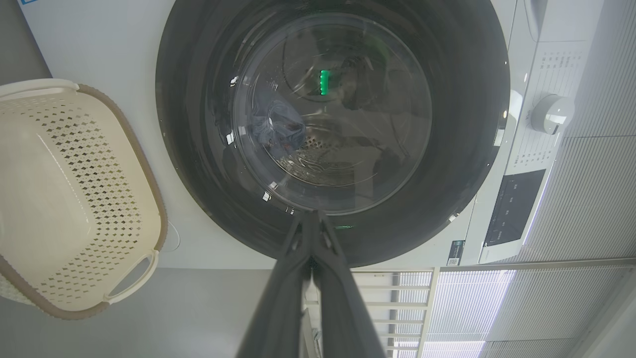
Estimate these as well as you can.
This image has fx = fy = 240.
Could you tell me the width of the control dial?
About 5.1 centimeters.
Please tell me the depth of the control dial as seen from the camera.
About 32.8 centimeters.
